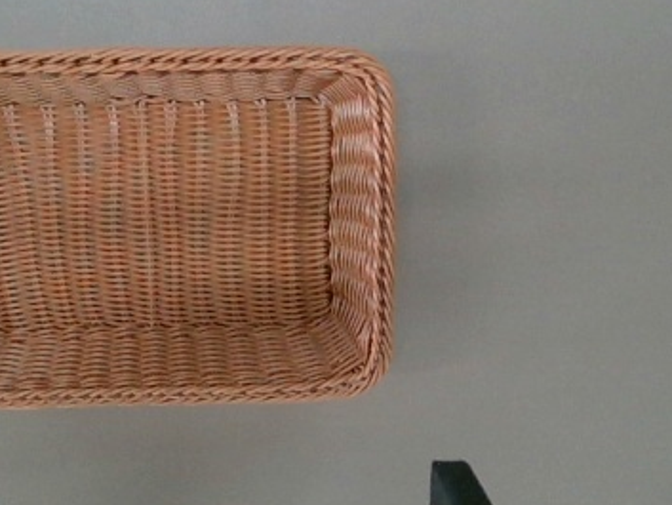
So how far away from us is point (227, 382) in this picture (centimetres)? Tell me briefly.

Point (227, 382) is at a depth of 52.4 cm.

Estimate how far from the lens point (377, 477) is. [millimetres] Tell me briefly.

The distance from the camera to point (377, 477) is 636 mm.

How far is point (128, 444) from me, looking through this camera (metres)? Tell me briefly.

Point (128, 444) has a depth from the camera of 0.597 m.

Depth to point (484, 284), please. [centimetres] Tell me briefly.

Measured from the camera, point (484, 284) is 59.6 cm away.

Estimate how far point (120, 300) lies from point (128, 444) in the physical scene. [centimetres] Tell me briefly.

Straight-line distance, point (128, 444) to point (120, 300): 12.9 cm.

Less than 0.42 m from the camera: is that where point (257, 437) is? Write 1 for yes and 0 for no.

0

